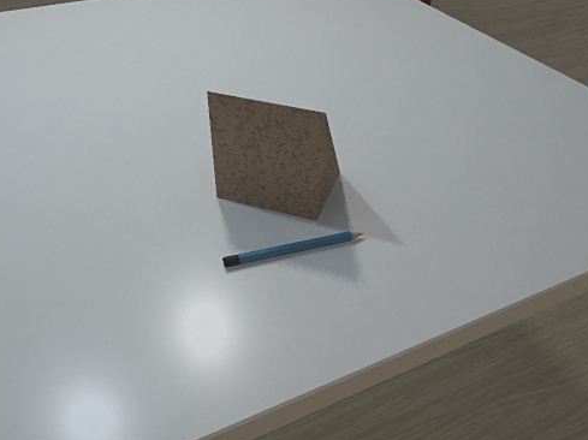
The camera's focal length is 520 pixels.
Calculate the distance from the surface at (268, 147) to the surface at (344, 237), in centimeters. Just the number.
10.0

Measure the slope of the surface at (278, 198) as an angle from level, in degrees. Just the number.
90

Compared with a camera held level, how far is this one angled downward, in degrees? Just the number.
40

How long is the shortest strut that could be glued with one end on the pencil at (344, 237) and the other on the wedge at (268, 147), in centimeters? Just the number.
2.8

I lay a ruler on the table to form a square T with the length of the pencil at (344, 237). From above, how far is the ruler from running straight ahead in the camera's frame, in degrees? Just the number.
19

